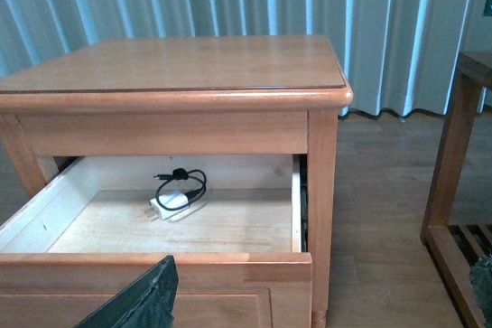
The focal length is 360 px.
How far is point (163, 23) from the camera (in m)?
1.390
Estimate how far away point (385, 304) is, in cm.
75.6
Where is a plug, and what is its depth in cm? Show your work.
Position in the image: (173, 200)
Opposite edges: (147, 214), (186, 197)
Apparent size = √((186 - 147)² + (214 - 197)²) = 43 px
Physical size ≈ 6.4 cm
Depth = focal length · physical size / apparent size = 360 · 6.4 / 43 = 53.6 cm
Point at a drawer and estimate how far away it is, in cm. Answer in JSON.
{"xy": [83, 238], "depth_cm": 50.5}
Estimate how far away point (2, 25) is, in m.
1.354
